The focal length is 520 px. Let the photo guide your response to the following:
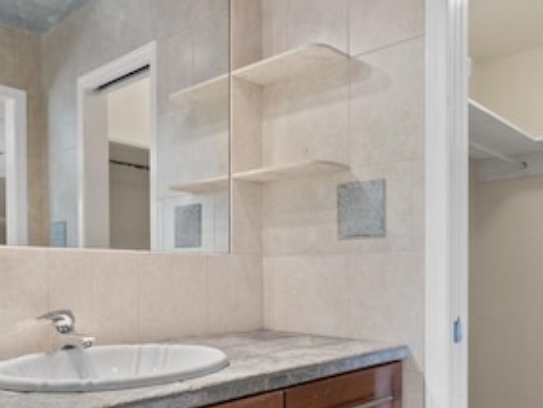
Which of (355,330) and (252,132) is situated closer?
(355,330)

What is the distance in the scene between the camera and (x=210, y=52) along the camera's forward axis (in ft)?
6.42

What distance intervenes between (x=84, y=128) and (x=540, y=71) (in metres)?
2.79

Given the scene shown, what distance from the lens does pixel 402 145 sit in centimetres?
160

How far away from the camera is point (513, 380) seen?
3.07 m

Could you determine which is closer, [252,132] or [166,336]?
[166,336]

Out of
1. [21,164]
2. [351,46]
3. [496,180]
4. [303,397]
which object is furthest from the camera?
[496,180]

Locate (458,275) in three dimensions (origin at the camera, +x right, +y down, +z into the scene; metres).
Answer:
(0.55, 0.21, 1.48)

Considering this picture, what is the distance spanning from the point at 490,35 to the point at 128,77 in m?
2.29

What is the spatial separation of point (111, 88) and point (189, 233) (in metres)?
0.52

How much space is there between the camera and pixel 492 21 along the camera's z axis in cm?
298

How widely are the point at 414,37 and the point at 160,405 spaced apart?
1.28 metres

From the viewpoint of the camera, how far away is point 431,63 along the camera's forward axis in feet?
5.09

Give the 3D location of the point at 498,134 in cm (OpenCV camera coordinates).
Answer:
(118, -34, 273)

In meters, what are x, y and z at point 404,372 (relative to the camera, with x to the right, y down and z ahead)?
(0.40, 0.51, 1.49)

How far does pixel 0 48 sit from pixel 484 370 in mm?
3100

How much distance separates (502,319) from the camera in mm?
3174

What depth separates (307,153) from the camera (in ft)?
6.12

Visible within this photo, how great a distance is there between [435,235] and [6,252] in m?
1.17

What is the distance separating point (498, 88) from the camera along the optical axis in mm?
3414

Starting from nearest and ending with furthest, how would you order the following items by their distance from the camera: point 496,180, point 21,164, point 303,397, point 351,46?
point 303,397 → point 21,164 → point 351,46 → point 496,180

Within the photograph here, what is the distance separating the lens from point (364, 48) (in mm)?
1731
